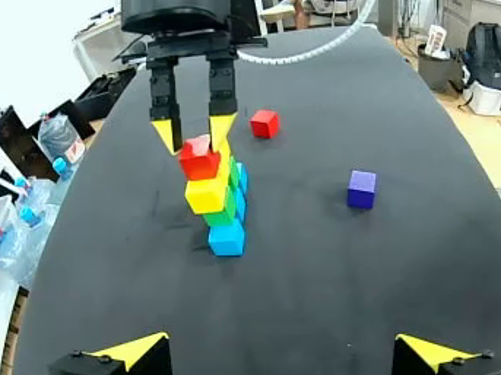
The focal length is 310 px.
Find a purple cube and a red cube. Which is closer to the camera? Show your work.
Purple cube: at (361, 190), depth ≈ 33.0 cm
Red cube: at (199, 161), depth ≈ 26.8 cm
Depths: 26.8 < 33.0
Answer: red cube
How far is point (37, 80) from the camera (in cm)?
177.2
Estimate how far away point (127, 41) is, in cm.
268.2
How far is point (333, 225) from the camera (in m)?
0.345
